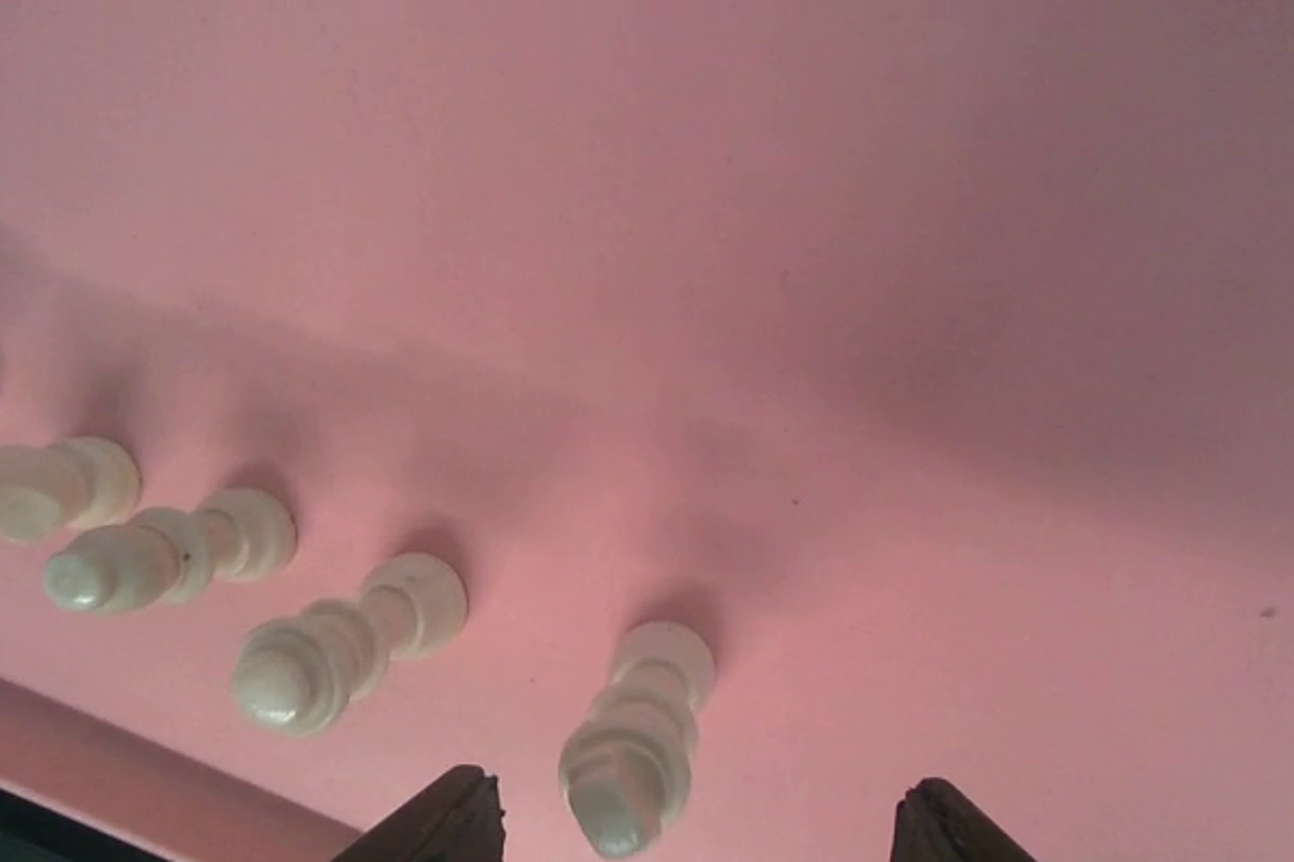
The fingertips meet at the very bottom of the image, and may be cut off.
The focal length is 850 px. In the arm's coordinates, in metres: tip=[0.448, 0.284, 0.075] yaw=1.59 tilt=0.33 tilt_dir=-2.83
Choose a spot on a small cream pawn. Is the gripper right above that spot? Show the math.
Small cream pawn: at (79, 483)
Where the gripper would land: (736, 679)
Error right in the image ≈ -0.110 m
Error up in the image ≈ 0.033 m
Image right, in the arm's axes = (cos(yaw), sin(yaw)) = (cos(1.59), sin(1.59)) = (-0.019, 1.000)
Image up, in the arm's axes = (-sin(yaw), cos(yaw)) = (-1.000, -0.019)
Move = error right · image right + error up · image up = -0.110 · (-0.019, 1.000) + 0.033 · (-1.000, -0.019) = (-0.031, -0.111) m
Goal = tip + move = (0.448, 0.284) + (-0.031, -0.111) = (0.417, 0.173) m
Distance to move = √((-0.031)² + (-0.111)²) = 0.115 m
Lined up (within 0.02 m)? 0.115 ≥ 0.02, so no
